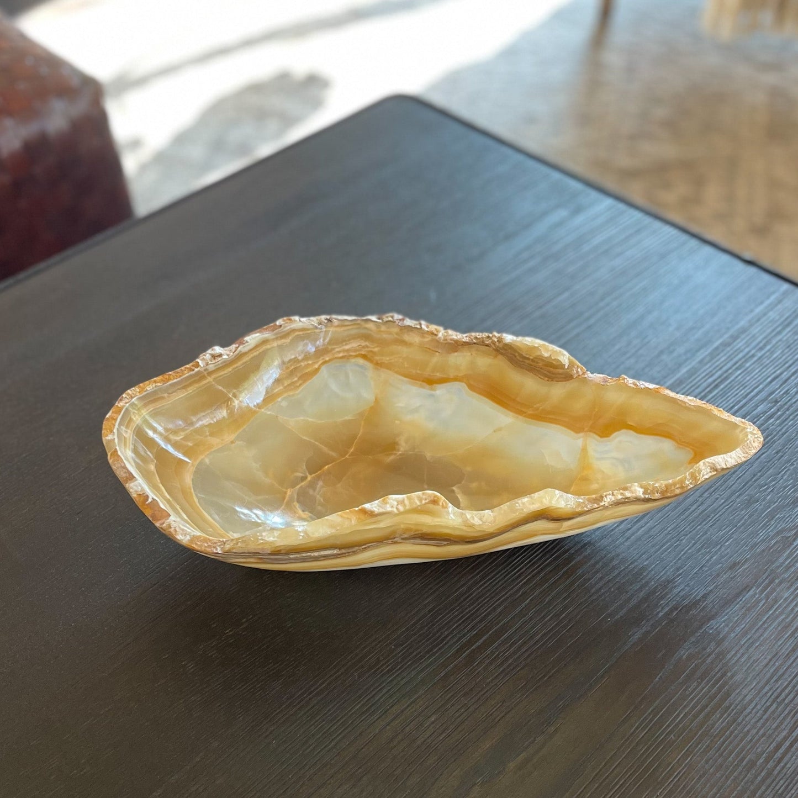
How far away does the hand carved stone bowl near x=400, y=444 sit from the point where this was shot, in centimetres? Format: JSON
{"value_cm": 80.7}
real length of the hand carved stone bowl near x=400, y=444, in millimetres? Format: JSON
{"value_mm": 390}
